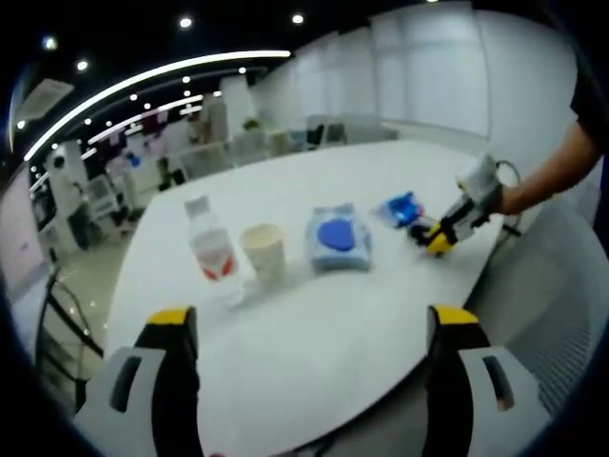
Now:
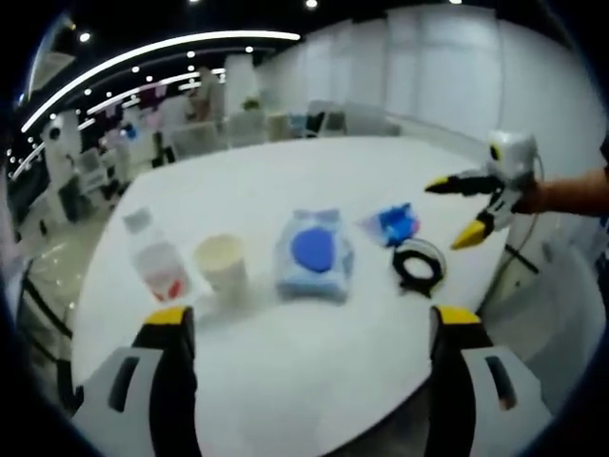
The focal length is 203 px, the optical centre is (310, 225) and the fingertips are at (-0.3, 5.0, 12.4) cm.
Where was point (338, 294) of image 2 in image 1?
[363, 264]
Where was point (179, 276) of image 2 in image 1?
[231, 256]
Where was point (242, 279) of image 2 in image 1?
[282, 259]
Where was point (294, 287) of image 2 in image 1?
[326, 262]
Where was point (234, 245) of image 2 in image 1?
[274, 230]
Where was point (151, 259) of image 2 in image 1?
[207, 241]
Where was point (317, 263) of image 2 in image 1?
[341, 243]
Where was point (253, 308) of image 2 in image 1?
[291, 284]
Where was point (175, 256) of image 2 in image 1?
[227, 239]
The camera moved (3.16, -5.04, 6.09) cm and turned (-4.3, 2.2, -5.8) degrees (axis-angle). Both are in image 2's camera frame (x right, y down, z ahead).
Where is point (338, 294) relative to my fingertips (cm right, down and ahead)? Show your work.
In image 1: (363, 264)
Lens distortion: small
With the camera's turn undone = (363, 264) rotated by (4.3, -2.2, 5.8) degrees = (351, 253)
Disparity in y = 253 − 294 = -41 px
Pixels from centre = 253 − 225 = 28 px
Depth = (focal length × move down − pixels from centre × move ahead) / disparity = (203 × (-5.04) − 28 × 6.09) / (-41) = (-1023.12 − 170.52) / (-41) = -1193.64 / (-41) = 29.1 cm
Right of the camera ≈ 4.1 cm
Down from the camera ≈ 10.4 cm
Offset = (right, down, depth) − fingertips = (4.1, 10.4, 29.1) − (-0.3, 5.0, 12.4) = (4.4, 5.4, 16.7) cm
Is that point where the fingertips would close? no
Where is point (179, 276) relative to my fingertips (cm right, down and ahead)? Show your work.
In image 1: (231, 256)
Lens distortion: too large to triangulate
Depth by eye ≈ 19.3 cm
Right of the camera ≈ -15.2 cm
Down from the camera ≈ 5.9 cm
Offset = (right, down, depth) − fingertips = (-15.2, 5.9, 19.3) − (-0.3, 5.0, 12.4) = (-14.9, 0.9, 6.9) cm
Is that point where the fingertips would close? no
